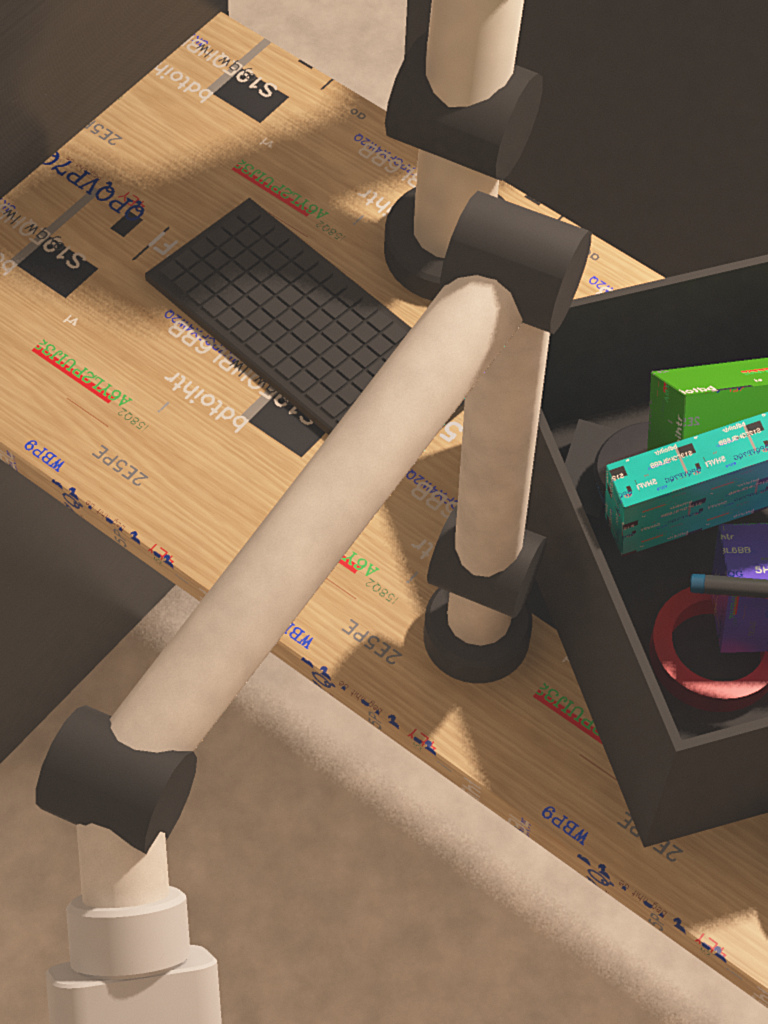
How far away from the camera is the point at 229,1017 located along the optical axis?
250.3 centimetres

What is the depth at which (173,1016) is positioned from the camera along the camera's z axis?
1.22 meters

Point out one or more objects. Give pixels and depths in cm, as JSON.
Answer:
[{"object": "keyboard", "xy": [282, 311], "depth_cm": 187.2}]

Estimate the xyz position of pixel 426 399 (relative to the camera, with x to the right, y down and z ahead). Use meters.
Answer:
(0.025, -0.066, 1.239)

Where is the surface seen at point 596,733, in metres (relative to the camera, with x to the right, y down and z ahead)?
(0.170, 0.177, 1.676)

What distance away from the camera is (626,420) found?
183.5cm

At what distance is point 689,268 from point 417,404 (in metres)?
1.30

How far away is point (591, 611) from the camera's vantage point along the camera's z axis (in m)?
1.61

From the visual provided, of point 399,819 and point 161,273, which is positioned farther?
point 399,819

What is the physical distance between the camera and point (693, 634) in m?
1.72

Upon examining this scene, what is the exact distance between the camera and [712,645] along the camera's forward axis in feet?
5.63

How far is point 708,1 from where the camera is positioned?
2.15m

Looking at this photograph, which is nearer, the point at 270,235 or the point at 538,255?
the point at 538,255

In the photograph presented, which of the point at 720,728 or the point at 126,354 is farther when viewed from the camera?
the point at 126,354

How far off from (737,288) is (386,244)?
1.109 ft

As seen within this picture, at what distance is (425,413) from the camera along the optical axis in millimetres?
1241

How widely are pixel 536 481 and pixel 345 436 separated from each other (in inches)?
17.97

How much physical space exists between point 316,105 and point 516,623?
24.24 inches
